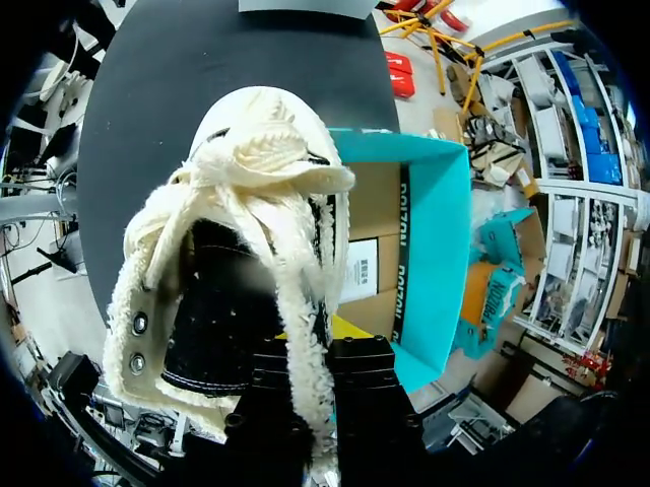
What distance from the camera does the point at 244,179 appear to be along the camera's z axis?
0.069 metres

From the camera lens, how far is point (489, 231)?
1.176m

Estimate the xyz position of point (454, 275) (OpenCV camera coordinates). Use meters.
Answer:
(0.195, 0.053, 0.284)

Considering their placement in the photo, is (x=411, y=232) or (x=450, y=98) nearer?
(x=411, y=232)

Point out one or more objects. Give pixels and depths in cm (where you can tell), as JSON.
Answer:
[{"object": "shoe", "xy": [235, 254]}, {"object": "shoebox", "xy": [438, 232], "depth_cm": 30.9}]

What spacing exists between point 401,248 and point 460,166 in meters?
0.191

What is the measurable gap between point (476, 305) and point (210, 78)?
63.43 inches

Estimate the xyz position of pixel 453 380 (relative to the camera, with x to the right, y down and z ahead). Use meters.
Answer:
(1.589, 1.756, 1.906)

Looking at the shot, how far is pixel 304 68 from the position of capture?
293 millimetres

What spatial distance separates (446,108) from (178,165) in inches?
71.02

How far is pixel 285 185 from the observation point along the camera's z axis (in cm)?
7.7

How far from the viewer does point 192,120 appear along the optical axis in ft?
0.848

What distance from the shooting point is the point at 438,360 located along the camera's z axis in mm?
314

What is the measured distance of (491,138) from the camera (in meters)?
1.010

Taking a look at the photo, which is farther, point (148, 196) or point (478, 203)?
point (478, 203)

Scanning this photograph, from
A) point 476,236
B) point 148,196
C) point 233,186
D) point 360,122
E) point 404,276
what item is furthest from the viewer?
point 476,236

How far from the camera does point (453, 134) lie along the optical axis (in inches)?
48.49

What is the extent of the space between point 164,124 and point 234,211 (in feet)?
1.147
